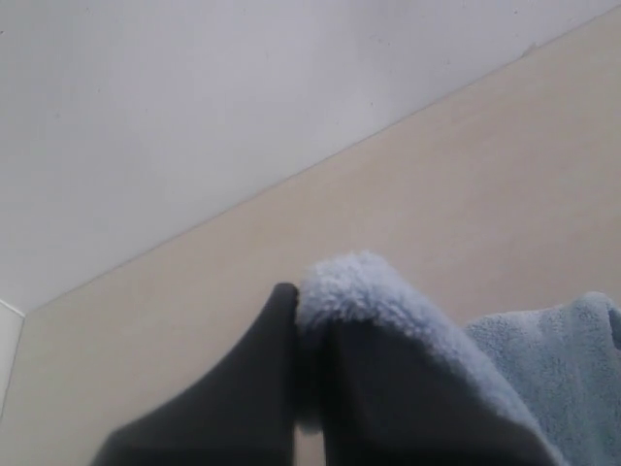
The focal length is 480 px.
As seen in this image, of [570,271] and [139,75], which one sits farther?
[139,75]

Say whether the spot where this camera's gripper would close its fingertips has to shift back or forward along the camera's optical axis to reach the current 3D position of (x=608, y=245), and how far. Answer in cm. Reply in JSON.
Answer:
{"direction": "forward", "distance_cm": 30.9}

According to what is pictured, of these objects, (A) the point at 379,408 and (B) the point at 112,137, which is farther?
(B) the point at 112,137

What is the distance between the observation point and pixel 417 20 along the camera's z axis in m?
0.580

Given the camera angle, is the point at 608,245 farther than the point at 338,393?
Yes

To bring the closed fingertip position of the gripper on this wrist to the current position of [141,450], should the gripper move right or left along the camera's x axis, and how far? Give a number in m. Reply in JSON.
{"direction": "left", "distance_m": 0.019}

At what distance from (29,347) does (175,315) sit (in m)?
0.252

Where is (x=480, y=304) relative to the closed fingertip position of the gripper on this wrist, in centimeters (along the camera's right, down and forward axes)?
(15.5, 5.3, 31.9)

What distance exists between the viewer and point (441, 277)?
0.475 meters

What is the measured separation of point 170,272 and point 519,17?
56.9cm

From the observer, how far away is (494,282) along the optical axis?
17.64 inches

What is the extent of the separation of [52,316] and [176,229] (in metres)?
0.221

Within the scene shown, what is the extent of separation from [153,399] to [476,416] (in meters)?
0.542

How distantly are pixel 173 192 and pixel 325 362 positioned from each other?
60.0cm

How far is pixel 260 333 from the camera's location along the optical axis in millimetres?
89

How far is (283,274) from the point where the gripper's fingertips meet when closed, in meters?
0.454

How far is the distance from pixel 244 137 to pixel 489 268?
344mm

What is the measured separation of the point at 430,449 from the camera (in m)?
0.051

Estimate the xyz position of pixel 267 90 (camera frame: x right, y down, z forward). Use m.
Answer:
(-0.051, -0.149, 0.592)

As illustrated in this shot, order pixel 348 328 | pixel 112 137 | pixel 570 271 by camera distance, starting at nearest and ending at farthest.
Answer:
pixel 348 328, pixel 570 271, pixel 112 137

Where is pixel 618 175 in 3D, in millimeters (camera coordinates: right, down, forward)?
(301, -35, 469)

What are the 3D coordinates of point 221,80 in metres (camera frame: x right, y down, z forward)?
(-0.103, -0.156, 0.569)

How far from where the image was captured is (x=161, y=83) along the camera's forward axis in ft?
1.817

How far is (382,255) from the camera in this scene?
1.721ft

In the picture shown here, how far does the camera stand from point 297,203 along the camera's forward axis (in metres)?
0.646

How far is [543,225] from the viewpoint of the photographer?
466 millimetres

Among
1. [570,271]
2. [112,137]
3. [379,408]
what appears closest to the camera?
[379,408]
